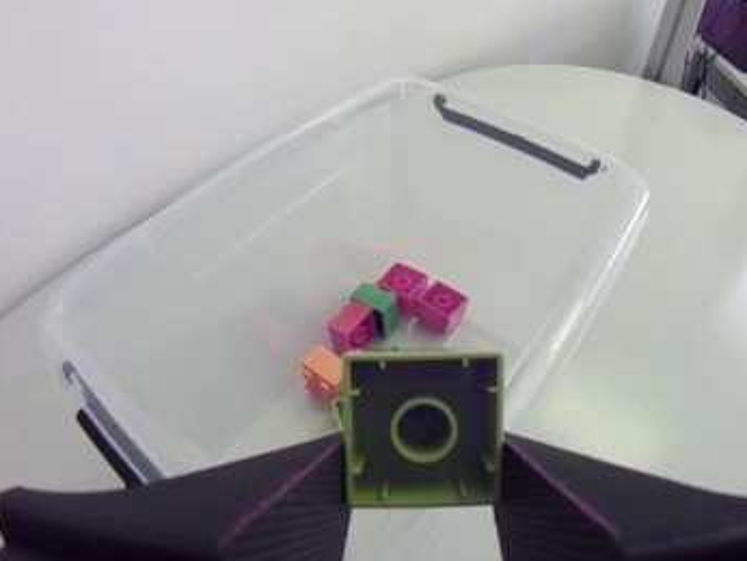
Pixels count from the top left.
(1) How much is the width of the lime green brick near (424, 419)? Report lengths in metres.
Solution: 0.033
(2) The lime green brick near (424, 419) or the bricks near (385, 316): which one is farther away from the camera?
Solution: bricks
